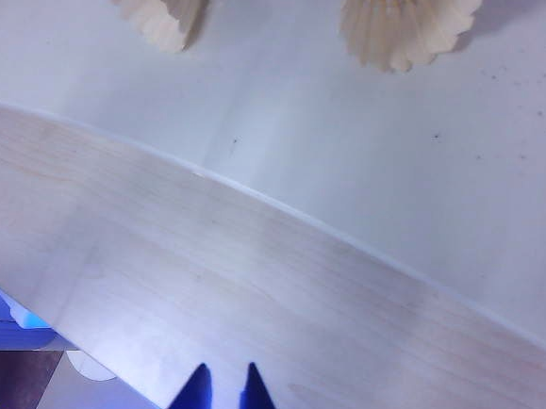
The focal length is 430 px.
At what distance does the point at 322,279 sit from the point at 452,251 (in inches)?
3.76

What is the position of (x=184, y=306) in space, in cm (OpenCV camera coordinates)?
(-6.2, 7.2, 30.2)

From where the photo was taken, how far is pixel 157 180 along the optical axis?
34.2 centimetres

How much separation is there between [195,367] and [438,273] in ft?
0.58

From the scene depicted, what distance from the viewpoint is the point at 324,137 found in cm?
22.9

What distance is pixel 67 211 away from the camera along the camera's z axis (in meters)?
0.37

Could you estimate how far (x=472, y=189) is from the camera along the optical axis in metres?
0.19

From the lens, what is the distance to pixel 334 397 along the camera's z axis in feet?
0.81

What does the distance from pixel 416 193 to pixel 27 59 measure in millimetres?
335

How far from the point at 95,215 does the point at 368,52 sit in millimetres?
254

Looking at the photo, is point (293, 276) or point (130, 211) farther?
point (130, 211)

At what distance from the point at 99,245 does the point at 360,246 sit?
9.07 inches

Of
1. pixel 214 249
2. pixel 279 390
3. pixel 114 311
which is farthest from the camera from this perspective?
pixel 114 311

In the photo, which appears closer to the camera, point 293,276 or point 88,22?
point 293,276

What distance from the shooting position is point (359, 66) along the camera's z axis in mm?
232

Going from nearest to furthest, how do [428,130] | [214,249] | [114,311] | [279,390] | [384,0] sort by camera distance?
[428,130] < [384,0] < [279,390] < [214,249] < [114,311]

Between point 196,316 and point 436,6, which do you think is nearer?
point 436,6

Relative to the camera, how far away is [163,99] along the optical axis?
0.928 ft

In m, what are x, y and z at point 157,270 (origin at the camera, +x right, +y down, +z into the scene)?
(-0.086, 0.049, 0.319)

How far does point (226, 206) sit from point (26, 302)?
19.9 cm

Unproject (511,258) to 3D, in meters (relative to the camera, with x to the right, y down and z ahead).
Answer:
(0.099, 0.023, 0.180)

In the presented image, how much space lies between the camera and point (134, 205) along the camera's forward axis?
0.34 m

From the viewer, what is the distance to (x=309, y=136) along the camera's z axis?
0.762 ft
